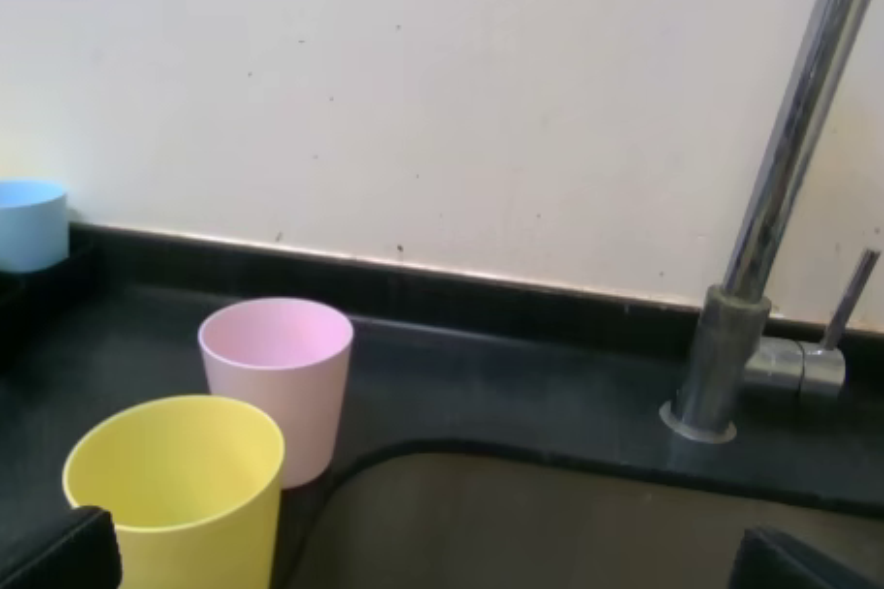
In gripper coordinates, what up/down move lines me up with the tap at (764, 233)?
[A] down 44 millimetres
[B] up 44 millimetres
[A] down 44 millimetres
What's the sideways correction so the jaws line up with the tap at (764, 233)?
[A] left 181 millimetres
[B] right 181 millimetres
[B] right 181 millimetres
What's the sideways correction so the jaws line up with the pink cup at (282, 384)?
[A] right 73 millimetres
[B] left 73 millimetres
[B] left 73 millimetres
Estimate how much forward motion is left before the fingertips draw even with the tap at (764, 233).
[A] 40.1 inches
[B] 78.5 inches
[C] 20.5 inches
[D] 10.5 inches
[D] 10.5 inches
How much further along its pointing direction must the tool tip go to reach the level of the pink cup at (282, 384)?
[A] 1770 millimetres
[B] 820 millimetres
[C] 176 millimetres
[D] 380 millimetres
[C] 176 millimetres
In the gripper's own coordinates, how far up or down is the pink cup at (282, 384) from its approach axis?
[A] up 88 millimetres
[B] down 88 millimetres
[B] down 88 millimetres
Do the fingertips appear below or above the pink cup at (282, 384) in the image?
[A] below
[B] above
[A] below
